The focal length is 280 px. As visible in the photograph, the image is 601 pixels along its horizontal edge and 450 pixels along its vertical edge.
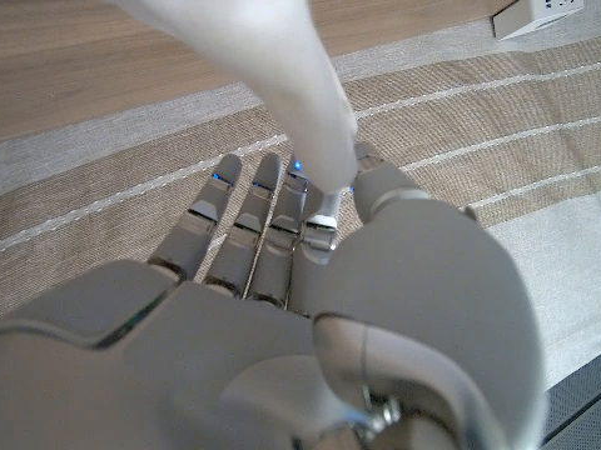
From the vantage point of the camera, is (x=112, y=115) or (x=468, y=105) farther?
(x=468, y=105)

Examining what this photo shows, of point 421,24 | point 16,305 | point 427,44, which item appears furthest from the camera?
point 427,44

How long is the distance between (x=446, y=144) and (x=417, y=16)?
217 millimetres

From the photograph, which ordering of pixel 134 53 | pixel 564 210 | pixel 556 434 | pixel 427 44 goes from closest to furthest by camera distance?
1. pixel 134 53
2. pixel 427 44
3. pixel 564 210
4. pixel 556 434

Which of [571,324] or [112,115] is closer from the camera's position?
[112,115]

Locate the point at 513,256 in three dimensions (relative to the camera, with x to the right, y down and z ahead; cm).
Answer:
(47.9, 6.8, 62.6)

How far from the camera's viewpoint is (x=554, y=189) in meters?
0.649

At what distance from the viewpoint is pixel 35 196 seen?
1.202 ft

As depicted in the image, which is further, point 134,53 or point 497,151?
point 497,151

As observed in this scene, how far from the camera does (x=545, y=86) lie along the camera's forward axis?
0.622m

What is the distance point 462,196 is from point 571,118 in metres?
0.348

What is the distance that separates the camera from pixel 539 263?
0.651m

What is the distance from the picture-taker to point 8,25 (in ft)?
0.630

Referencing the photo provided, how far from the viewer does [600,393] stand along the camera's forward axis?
133.6 centimetres

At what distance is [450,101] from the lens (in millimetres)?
551

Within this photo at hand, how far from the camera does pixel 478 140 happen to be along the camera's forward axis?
0.577 metres

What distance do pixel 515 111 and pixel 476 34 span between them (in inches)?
6.74

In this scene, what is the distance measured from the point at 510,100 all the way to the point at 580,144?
0.237m

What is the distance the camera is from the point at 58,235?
37.6 cm

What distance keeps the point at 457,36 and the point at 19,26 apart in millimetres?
644

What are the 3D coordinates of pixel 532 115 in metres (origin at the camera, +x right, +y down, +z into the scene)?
(0.505, -0.219, 0.617)

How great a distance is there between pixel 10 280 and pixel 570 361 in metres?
1.161

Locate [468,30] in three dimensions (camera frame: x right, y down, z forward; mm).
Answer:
(328, -350, 557)
